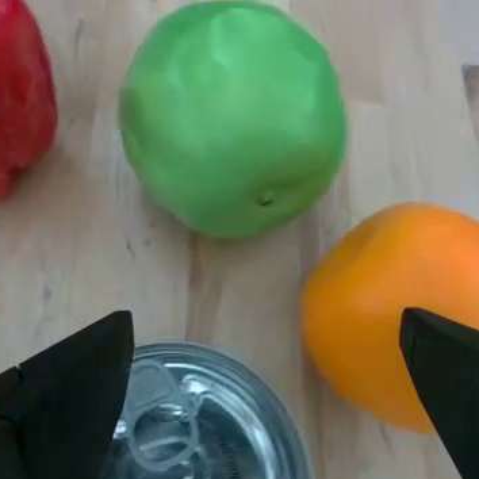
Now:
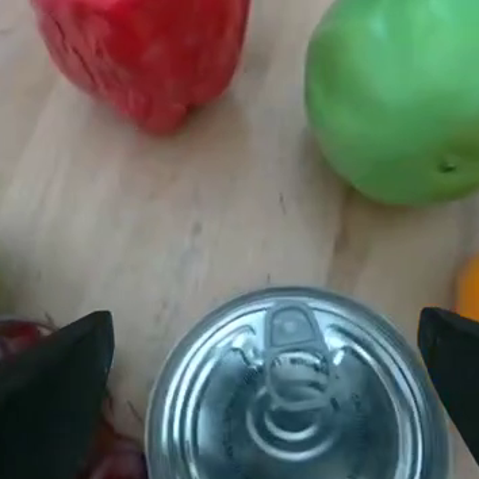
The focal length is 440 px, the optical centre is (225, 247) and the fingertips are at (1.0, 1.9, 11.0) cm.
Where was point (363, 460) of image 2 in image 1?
out of view
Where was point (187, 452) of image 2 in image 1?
out of view
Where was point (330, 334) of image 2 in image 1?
[186, 385]
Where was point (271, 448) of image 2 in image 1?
out of view
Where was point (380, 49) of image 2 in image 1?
[178, 103]
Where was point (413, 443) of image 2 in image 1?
[280, 472]
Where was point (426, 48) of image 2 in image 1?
[219, 96]
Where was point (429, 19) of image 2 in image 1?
[215, 70]
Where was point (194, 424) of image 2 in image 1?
out of view
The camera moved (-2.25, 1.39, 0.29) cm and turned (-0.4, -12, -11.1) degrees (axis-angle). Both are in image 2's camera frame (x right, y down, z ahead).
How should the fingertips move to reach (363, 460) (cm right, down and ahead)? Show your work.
In image 1: out of view, so can't triangulate
Estimated depth ≈ 11.9 cm
Right of the camera = (x - centre x) · depth / focal length = (363 - 225) · 11.9 / 440 = 3.7 cm
Down from the camera = (y - centre y) · depth / focal length = (460 - 247) · 11.9 / 440 = 5.8 cm
Offset = (right, down, depth) - fingertips = (3.7, 5.8, 11.9) - (1.0, 1.9, 11.0) = (2.7, 3.9, 0.9) cm
Between the fingers? no
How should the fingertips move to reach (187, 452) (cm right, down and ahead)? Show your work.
In image 1: out of view, so can't triangulate
Estimated depth ≈ 11.8 cm
Right of the camera = (x - centre x) · depth / focal length = (187 - 225) · 11.8 / 440 = -1.0 cm
Down from the camera = (y - centre y) · depth / focal length = (452 - 247) · 11.8 / 440 = 5.5 cm
Offset = (right, down, depth) - fingertips = (-1.0, 5.5, 11.8) - (1.0, 1.9, 11.0) = (-2.0, 3.6, 0.8) cm
Between the fingers? no
